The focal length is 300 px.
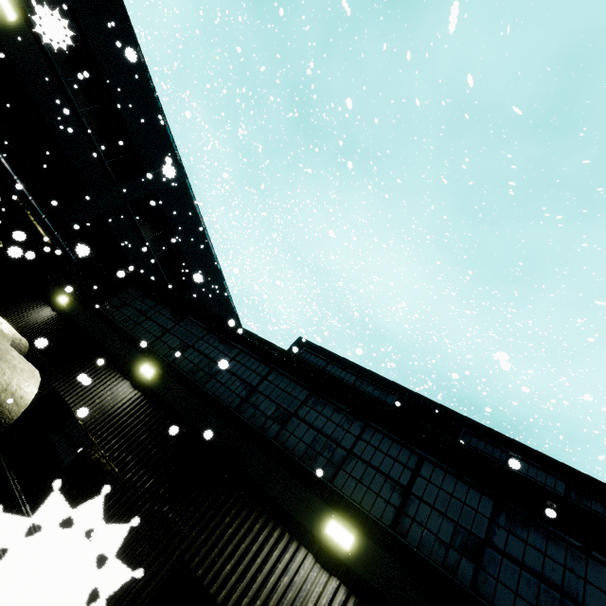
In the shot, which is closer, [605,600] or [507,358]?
[507,358]

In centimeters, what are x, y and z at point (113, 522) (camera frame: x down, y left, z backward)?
(397, 344, -549)

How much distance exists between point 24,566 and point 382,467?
20.7 ft

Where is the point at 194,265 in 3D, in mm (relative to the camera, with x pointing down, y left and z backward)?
(-2702, 7833, -21891)

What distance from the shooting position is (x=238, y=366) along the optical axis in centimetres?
804

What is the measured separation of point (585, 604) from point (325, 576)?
3524 mm

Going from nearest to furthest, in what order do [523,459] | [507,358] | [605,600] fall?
[507,358] < [605,600] < [523,459]

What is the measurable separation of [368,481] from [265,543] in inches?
80.1

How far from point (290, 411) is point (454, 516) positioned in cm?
351

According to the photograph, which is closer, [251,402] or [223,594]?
[223,594]

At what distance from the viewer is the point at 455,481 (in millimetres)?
5398

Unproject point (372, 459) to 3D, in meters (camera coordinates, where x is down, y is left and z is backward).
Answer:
(3.03, -1.34, -5.86)

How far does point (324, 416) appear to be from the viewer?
6.67 meters

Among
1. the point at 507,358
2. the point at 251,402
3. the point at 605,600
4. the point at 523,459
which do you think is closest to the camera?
the point at 507,358

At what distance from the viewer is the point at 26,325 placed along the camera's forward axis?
1050cm

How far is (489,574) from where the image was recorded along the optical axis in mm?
4449

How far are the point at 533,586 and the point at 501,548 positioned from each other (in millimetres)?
488

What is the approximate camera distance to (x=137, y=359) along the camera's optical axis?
854cm

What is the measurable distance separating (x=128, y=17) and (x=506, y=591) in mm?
23133

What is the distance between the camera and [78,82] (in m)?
14.0

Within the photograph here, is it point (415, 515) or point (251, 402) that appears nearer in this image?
point (415, 515)

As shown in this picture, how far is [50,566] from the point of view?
0.37 metres

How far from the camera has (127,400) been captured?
7516 millimetres
